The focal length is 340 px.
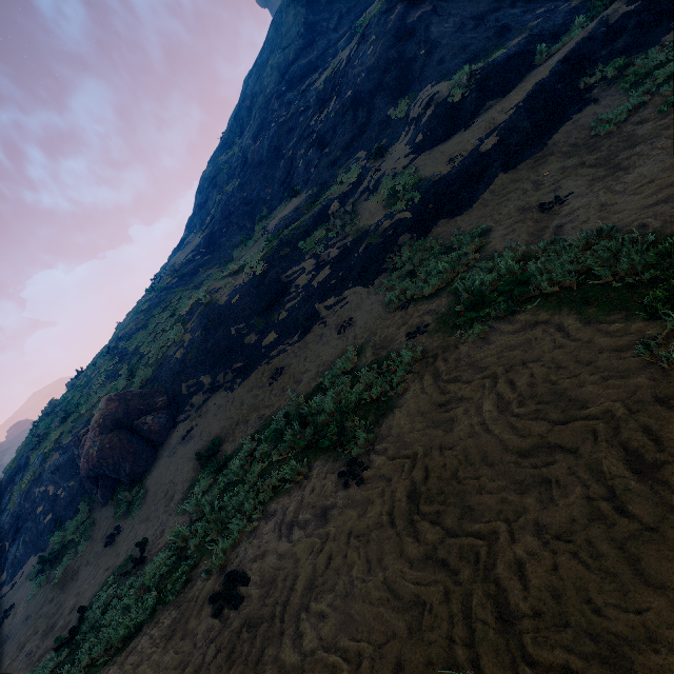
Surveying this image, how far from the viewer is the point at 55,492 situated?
14.9 meters

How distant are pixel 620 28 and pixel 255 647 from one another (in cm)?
1581

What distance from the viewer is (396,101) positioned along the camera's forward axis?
52.6 feet

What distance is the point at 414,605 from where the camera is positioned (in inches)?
106

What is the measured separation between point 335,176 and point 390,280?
9782 mm

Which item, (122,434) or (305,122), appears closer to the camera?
(122,434)

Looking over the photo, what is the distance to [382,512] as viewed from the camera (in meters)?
3.68

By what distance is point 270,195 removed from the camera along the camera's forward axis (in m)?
24.0

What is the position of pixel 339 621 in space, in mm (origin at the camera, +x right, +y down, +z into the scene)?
(23, 2486, 2941)

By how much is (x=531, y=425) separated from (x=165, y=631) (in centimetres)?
518

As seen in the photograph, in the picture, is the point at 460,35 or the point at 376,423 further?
the point at 460,35

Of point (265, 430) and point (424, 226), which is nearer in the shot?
point (265, 430)

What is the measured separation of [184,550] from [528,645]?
639 cm

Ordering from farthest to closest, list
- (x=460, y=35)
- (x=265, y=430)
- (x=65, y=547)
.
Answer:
1. (x=460, y=35)
2. (x=65, y=547)
3. (x=265, y=430)

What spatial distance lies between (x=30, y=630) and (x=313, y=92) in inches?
1183

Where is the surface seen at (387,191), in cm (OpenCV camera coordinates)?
(189, -550, 1271)

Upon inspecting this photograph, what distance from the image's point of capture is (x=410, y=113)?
14.8 meters

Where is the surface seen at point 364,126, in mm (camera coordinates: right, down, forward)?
(1413, -10637, 17062)

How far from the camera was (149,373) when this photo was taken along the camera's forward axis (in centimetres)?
1612

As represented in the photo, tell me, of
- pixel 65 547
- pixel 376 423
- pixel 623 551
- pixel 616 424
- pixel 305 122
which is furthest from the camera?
pixel 305 122

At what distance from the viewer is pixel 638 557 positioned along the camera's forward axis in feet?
6.74

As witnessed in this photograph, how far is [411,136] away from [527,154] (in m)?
5.95

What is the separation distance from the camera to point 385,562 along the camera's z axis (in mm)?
3158
